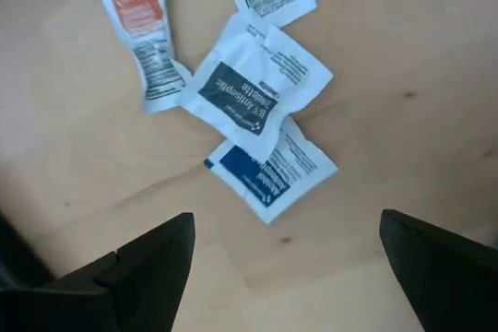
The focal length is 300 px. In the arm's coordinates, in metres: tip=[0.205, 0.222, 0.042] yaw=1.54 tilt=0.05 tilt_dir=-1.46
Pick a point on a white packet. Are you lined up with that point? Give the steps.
White packet: pixel (270, 183)
Going straight down, the gripper lands at: (282, 173)
Gap right in the picture ≈ -0.006 m
Gap up in the picture ≈ -0.006 m
Picture right, in the arm's axes = (cos(yaw), sin(yaw)) = (cos(1.54), sin(1.54)) = (0.031, 1.000)
Picture up, in the arm's axes = (-sin(yaw), cos(yaw)) = (-1.000, 0.031)
Move = gap right · picture right + gap up · picture up = -0.006 · (0.031, 1.000) + (-0.006) · (-1.000, 0.031) = (0.006, -0.006) m
Goal = tip + move = (0.205, 0.222) + (0.006, -0.006) = (0.211, 0.216) m
Length of the move = √(0.006² + (-0.006)²) = 0.008 m
Lined up (within 0.02 m)? 0.008 < 0.02, so yes
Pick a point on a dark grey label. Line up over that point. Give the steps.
Dark grey label: pixel (230, 91)
Going straight down, the gripper lands at: (282, 173)
Gap right in the picture ≈ -0.025 m
Gap up in the picture ≈ 0.040 m
Picture right, in the arm's axes = (cos(yaw), sin(yaw)) = (cos(1.54), sin(1.54)) = (0.031, 1.000)
Picture up, in the arm's axes = (-sin(yaw), cos(yaw)) = (-1.000, 0.031)
Move = gap right · picture right + gap up · picture up = -0.025 · (0.031, 1.000) + 0.040 · (-1.000, 0.031) = (-0.041, -0.024) m
Goal = tip + move = (0.205, 0.222) + (-0.041, -0.024) = (0.164, 0.198) m
Length of the move = √((-0.041)² + (-0.024)²) = 0.048 m
Already lined up (within 0.02 m)? 0.048 ≥ 0.02, so no
